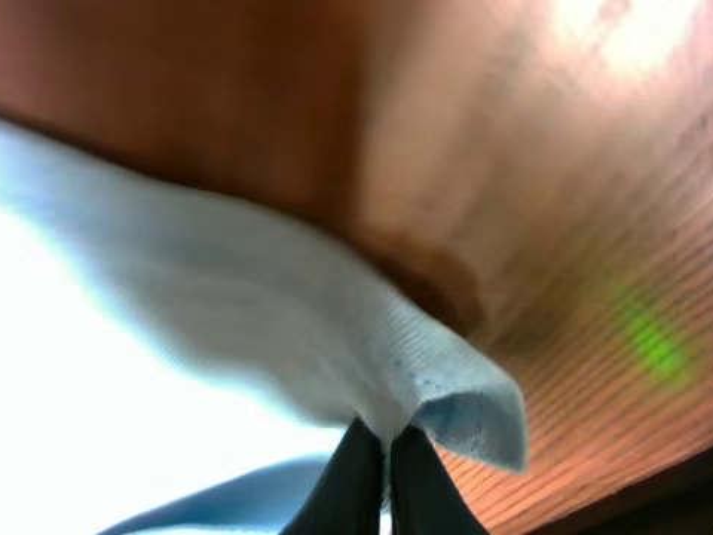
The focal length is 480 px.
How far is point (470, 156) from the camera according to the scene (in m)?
0.06

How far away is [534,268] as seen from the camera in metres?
0.08

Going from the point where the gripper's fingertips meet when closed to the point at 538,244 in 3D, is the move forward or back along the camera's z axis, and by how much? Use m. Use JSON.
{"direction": "back", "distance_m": 0.022}

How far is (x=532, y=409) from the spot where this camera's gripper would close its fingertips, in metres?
0.04

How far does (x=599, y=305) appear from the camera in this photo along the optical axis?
0.08 m

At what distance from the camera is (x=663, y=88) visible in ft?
0.18

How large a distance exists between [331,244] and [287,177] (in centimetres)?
1.3

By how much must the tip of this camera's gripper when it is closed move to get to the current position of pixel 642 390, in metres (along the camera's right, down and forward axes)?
(0.060, -0.006, 0.011)

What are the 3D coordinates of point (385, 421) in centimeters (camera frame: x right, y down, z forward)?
(0.5, 2.8, 8.8)

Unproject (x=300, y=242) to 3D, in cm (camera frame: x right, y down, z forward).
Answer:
(-0.8, -0.4, 7.0)

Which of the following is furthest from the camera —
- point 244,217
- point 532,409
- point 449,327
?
point 532,409

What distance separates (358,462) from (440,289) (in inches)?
1.18

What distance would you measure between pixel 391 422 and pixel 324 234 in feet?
0.13

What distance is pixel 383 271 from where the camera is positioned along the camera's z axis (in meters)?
0.08

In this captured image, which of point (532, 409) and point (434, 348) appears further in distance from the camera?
point (532, 409)

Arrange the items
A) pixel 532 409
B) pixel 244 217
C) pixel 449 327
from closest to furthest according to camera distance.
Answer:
pixel 244 217
pixel 449 327
pixel 532 409

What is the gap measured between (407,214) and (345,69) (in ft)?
0.07

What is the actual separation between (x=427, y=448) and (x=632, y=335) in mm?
48

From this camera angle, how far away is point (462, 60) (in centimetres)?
5.2

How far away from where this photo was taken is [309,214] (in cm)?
6.7

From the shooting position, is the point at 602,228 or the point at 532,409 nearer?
the point at 602,228

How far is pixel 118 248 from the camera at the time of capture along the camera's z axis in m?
0.07

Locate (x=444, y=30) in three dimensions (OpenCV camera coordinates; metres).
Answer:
(0.009, -0.025, 0.050)

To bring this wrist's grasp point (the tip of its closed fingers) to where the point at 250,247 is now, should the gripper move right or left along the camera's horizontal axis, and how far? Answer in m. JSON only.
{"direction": "left", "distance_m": 0.020}

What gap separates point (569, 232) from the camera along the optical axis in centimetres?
7.2

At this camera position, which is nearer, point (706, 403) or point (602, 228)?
point (602, 228)
